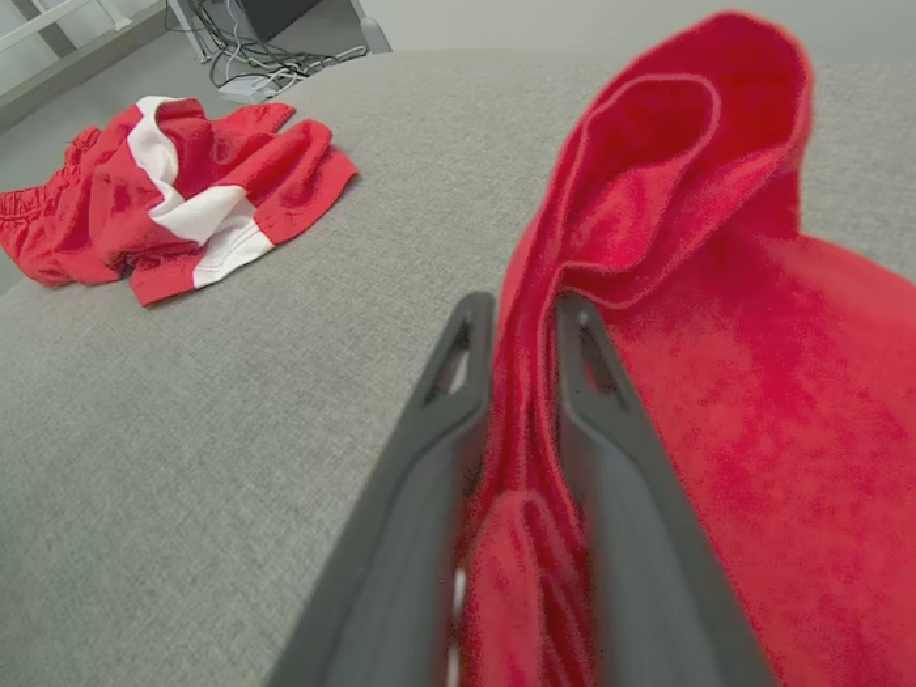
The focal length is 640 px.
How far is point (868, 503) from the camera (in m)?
0.129
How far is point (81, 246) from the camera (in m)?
0.369
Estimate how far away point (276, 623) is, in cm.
17.0
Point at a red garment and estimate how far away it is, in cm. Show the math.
Position in the image: (182, 190)
Opposite edges: (29, 275), (279, 132)
Size in the image = sqrt((279 - 29)**2 + (275 - 132)**2) = 288 px
True size ~ 17.0 cm
Depth = focal length * true size / size in the image = 640 * 17.0 / 288 = 37.8 cm
